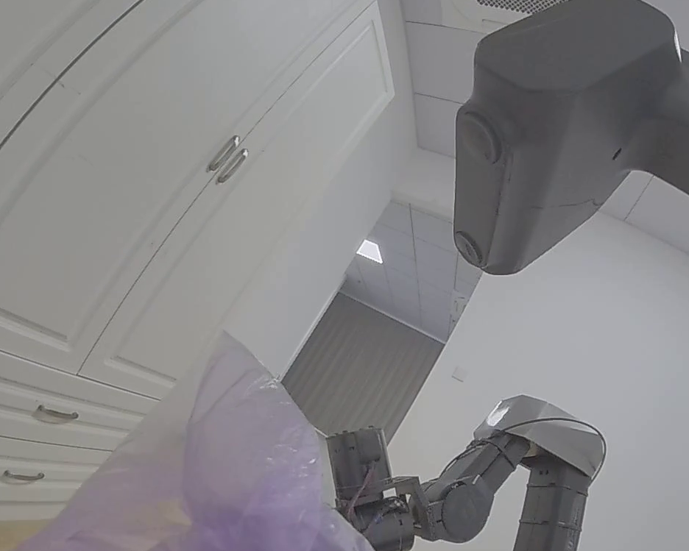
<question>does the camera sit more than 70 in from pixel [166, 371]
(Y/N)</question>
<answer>N</answer>
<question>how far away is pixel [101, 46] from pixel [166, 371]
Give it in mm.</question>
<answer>It comes to 788 mm.</answer>
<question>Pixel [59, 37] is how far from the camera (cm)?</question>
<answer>Close to 45.0 cm.</answer>
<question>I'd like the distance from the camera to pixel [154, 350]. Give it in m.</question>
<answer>0.888 m.</answer>
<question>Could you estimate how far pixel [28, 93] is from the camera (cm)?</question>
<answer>Estimated at 44.6 cm.</answer>
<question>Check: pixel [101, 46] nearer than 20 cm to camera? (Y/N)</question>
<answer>N</answer>
